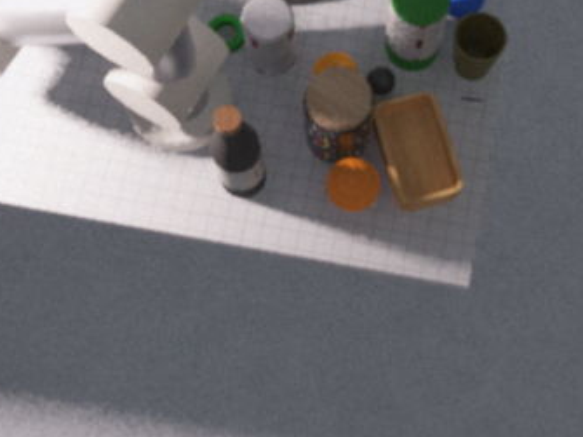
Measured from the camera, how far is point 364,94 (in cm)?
130.0

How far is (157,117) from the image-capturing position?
1.347 metres

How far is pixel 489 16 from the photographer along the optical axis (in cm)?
138.0

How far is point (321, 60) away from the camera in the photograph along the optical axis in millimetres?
1423

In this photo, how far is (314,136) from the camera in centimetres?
135.5

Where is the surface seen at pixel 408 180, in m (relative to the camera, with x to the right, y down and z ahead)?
(0.155, -0.051, 1.424)

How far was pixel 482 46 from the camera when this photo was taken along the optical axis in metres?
1.449

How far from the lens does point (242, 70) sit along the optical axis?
1.473 meters

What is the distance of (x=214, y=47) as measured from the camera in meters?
1.317

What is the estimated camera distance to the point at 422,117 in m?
1.445
